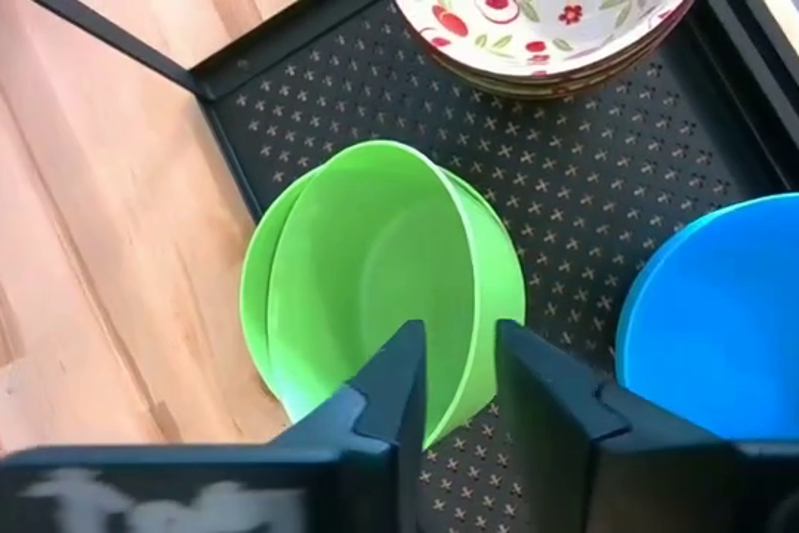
Prompt: How much lateral travel brings the tool tip in line with the blue bowl at column 761, row 317? Roughly is fine.
Response: right by 132 mm

Prompt: Does the end effector have to travel left to line up with the green bowls at column 385, row 289? (Y/N)
Response: Y

Prompt: How far is the green bowls at column 385, row 289 in front of your fingers, counting only the direction they point? Roughly is fine.
Response: 113 mm

Prompt: how far forward along the gripper's pointing direction is the blue bowl at column 761, row 317 relative to the finger tips
Roughly is fine.
Response: 88 mm

